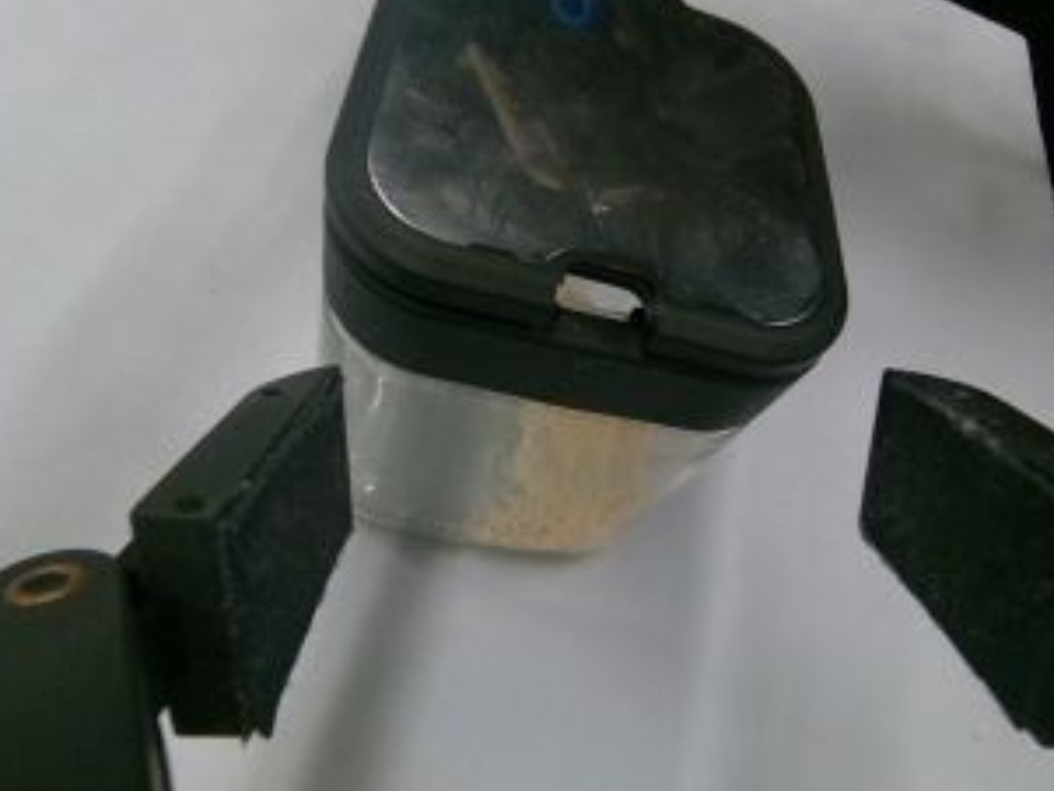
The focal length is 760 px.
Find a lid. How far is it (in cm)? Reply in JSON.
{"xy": [576, 138], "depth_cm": 11.1}
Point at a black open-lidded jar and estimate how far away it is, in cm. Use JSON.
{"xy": [586, 257], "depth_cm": 10.0}
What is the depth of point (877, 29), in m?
0.32
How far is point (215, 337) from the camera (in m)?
0.17
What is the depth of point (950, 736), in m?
0.18
